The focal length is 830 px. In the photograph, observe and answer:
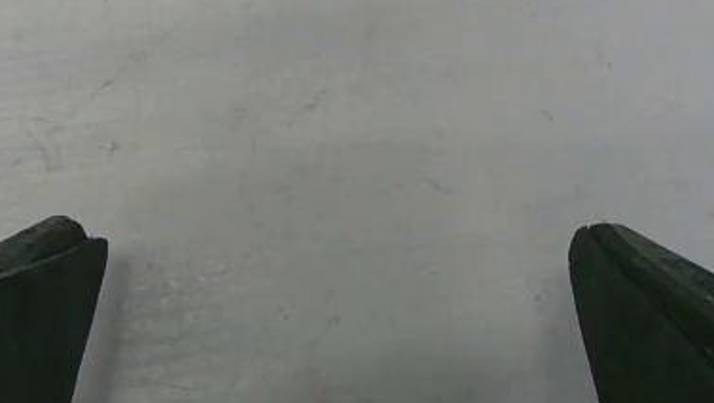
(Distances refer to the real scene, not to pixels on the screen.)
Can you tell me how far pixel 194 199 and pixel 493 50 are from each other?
0.079 meters

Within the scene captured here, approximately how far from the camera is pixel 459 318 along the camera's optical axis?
0.581ft

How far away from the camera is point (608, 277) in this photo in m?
0.133

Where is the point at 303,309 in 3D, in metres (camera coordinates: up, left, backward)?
(-0.022, 0.011, -0.172)

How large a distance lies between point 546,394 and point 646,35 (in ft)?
0.304

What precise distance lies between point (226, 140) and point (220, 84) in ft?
0.044

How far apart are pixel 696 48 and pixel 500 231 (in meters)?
0.073

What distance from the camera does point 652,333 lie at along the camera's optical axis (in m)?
0.115

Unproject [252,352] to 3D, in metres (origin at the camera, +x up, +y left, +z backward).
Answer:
(-0.030, 0.021, -0.168)

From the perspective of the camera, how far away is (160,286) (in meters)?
0.169

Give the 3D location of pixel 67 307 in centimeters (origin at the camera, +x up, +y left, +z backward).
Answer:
(-1.7, 4.8, -13.7)

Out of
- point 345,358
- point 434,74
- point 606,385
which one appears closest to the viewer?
point 606,385

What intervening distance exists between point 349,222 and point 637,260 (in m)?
0.071

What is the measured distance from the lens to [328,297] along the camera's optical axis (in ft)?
0.569

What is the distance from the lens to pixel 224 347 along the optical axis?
6.61 inches

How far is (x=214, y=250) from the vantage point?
0.172m

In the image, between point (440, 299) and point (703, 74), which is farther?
point (703, 74)

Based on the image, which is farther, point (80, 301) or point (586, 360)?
point (586, 360)

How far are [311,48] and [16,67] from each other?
0.065 meters

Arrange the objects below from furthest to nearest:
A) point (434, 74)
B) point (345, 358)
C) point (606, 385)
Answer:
point (434, 74), point (345, 358), point (606, 385)

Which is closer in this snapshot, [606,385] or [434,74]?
[606,385]

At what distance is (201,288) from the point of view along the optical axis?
0.170 metres

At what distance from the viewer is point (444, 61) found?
0.632 ft
